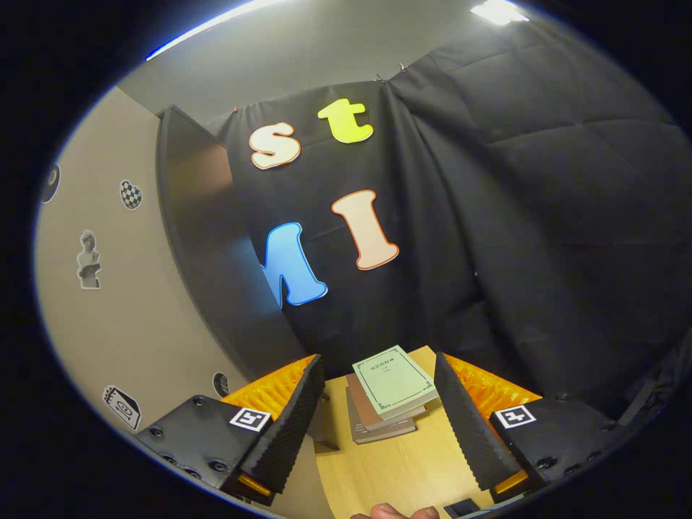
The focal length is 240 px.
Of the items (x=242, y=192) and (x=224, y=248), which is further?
(x=242, y=192)

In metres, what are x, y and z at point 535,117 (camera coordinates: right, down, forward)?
(0.506, -0.467, 0.356)

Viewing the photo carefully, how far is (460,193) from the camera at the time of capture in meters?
0.69

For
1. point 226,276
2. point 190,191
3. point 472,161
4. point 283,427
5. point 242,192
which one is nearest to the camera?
point 283,427

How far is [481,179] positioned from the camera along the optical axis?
1.990ft

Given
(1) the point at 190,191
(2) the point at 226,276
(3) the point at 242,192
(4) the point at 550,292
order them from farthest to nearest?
(3) the point at 242,192 → (4) the point at 550,292 → (2) the point at 226,276 → (1) the point at 190,191

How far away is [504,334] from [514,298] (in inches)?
6.82

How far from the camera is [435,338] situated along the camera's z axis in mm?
855

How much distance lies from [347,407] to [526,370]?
63.5cm

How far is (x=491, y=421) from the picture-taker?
55mm

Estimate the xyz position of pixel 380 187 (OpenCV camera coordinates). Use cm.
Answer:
(12.5, -31.1, 83.7)

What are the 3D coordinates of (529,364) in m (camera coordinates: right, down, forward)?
(0.610, 0.410, 0.523)

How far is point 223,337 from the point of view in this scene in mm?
297

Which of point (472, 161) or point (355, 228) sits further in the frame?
point (355, 228)

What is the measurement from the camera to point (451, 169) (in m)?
0.70

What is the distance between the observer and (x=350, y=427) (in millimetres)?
467

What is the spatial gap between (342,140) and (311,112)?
0.23m

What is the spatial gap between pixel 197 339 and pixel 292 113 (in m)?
1.01

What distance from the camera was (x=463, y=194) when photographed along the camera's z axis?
0.69 m

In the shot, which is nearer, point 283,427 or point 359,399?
point 283,427

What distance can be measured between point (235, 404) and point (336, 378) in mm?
775

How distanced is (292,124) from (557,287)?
1.17 meters

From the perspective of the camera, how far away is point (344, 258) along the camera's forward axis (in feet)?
2.70
